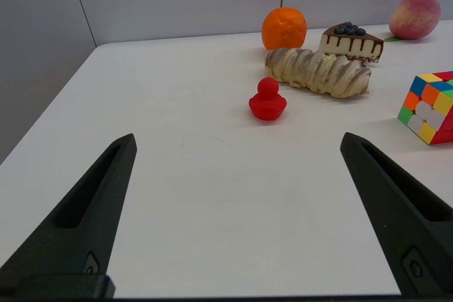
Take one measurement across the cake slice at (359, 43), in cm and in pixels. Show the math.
Actual size: about 9.2 cm
Edges: (323, 34), (382, 49)
Size in pixels = sqrt((382 - 323)^2 + (49 - 34)^2) = 61 px
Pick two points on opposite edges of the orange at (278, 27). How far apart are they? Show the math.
Actual size: about 7.3 cm
Edges: (261, 29), (306, 26)
Size in pixels = sqrt((306 - 261)^2 + (29 - 26)^2) = 45 px
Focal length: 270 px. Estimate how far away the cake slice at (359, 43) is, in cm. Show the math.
Distance from the camera = focal length * actual size / size in pixels = 270 * 9.2 / 61 = 40.7 cm
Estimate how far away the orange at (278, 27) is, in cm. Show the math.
Distance from the camera = focal length * actual size / size in pixels = 270 * 7.3 / 45 = 43.8 cm
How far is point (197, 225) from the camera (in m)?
0.230
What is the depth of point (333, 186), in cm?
25.3
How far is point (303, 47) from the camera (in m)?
0.512
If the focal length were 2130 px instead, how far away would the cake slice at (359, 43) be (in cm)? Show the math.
Distance from the camera = focal length * actual size / size in pixels = 2130 * 9.2 / 61 = 321.2 cm
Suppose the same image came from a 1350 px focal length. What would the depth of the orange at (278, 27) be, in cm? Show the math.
Distance from the camera = focal length * actual size / size in pixels = 1350 * 7.3 / 45 = 219.0 cm
